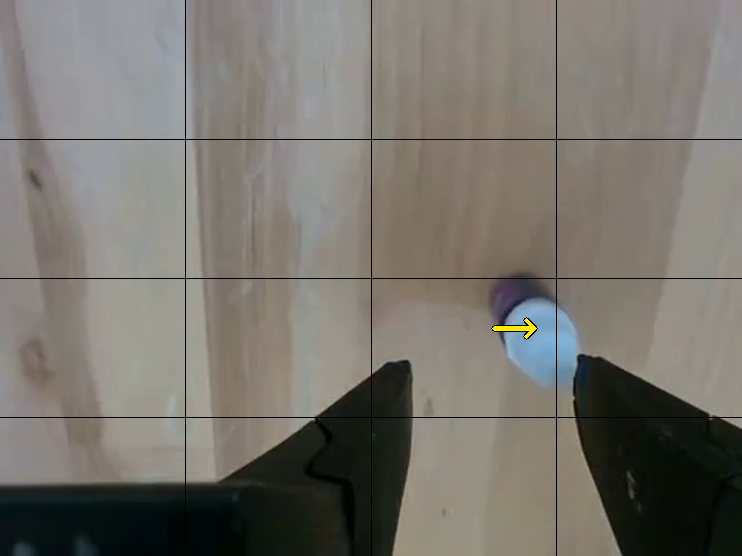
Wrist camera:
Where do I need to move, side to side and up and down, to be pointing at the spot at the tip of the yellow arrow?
1.2 cm right and 0.3 cm up.
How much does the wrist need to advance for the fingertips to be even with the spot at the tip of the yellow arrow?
1.6 cm.
